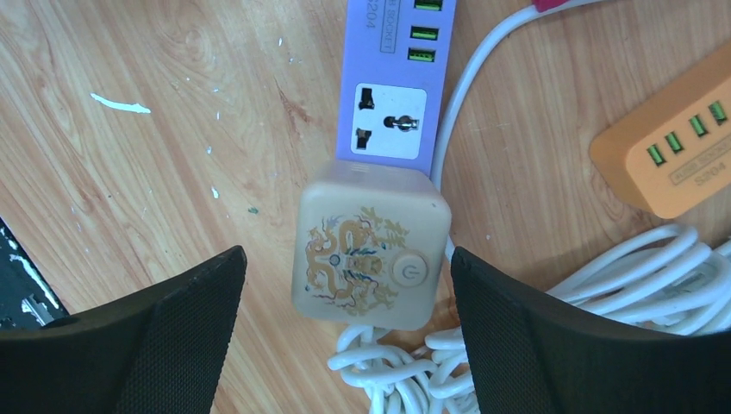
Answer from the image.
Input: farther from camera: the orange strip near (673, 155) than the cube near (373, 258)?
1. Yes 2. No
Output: 1
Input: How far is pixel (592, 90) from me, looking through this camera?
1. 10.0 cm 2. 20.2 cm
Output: 2
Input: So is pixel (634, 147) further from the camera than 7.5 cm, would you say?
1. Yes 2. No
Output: 1
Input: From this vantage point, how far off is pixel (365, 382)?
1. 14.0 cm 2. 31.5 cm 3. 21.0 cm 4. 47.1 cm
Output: 3
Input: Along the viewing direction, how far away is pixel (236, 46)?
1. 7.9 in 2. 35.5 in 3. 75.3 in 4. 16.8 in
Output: 1
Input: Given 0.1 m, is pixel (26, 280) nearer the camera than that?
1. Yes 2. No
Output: 2
